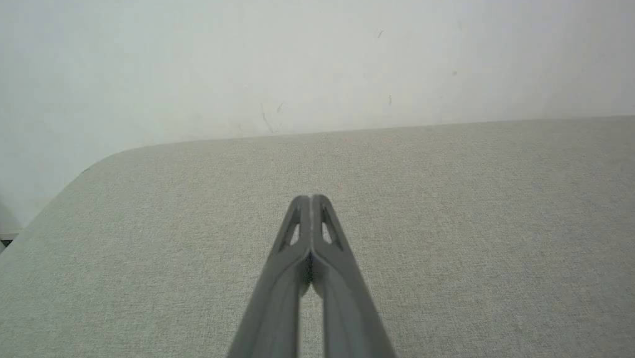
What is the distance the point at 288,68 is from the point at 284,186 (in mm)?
310

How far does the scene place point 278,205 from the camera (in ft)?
1.086

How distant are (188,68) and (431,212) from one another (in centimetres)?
51.2

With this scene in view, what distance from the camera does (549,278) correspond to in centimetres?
24.0

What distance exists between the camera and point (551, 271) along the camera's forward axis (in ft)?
0.801

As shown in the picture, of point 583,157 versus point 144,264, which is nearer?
point 144,264

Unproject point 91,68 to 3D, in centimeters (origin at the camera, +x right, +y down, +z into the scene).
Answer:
(-43.5, -21.1, 56.9)

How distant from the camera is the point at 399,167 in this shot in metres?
0.373

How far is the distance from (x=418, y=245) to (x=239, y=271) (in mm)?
158

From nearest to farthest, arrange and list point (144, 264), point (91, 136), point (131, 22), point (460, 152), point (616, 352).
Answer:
point (616, 352)
point (144, 264)
point (460, 152)
point (131, 22)
point (91, 136)

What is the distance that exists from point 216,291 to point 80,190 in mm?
312

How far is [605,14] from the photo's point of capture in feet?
1.706

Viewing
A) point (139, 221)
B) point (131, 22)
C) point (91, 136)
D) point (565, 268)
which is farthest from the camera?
point (91, 136)

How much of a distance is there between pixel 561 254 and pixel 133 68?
2.292ft

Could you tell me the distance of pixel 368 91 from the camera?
1.999 ft

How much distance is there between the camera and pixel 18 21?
1.670ft

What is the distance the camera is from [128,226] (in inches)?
13.22

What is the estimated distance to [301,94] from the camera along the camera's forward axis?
2.003ft

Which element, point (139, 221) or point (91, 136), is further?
point (91, 136)

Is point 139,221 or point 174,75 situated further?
point 174,75

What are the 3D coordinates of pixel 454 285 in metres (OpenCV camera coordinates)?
(0.107, 0.084, 0.242)

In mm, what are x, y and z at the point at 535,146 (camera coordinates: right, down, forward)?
(291, -43, 399)

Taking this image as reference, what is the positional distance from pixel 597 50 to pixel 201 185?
30.15 inches
